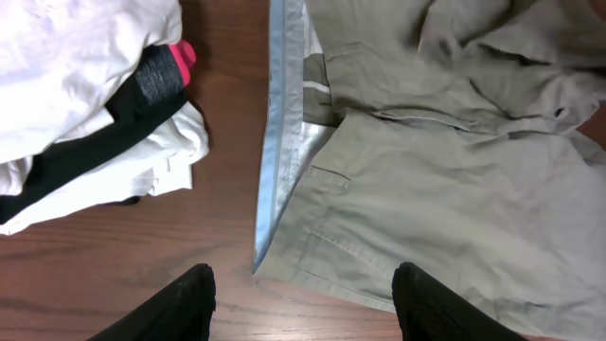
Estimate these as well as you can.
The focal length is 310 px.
how far do I still have to push forward to be even with the cloth at pixel 451,184
Round it. Write numbers in words.
Twenty-six centimetres

What's the sideways correction so the jaws line up with the cloth at pixel 451,184? Round it. Write numbers in words.
Eighteen centimetres to the right

